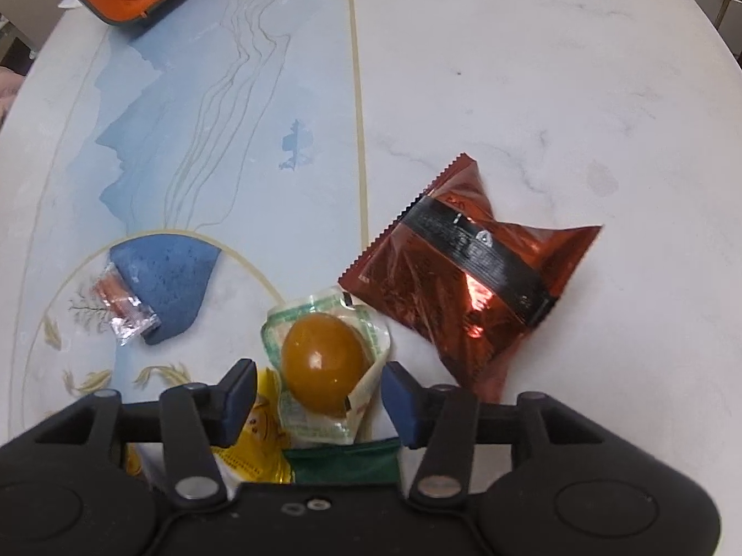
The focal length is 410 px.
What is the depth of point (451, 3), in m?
0.239
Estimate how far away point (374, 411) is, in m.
0.180
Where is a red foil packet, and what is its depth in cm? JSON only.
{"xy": [470, 280], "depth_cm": 13.1}
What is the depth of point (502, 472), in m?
0.146
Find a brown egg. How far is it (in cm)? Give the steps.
Location: (323, 357)
Edge pixels: (300, 404), (343, 322)
Size in pixels = sqrt((343 - 300)^2 + (404 - 322)^2) = 93 px
Actual size: about 3.6 cm
Depth = focal length * actual size / size in pixels = 410 * 3.6 / 93 = 15.9 cm
